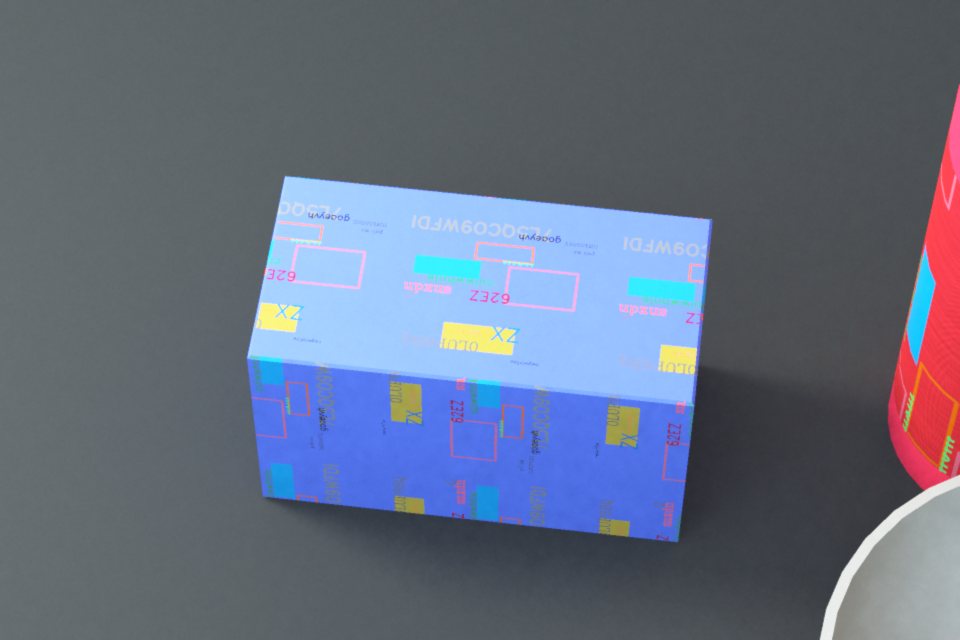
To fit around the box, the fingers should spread 5 inches.
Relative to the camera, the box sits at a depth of 30 inches.
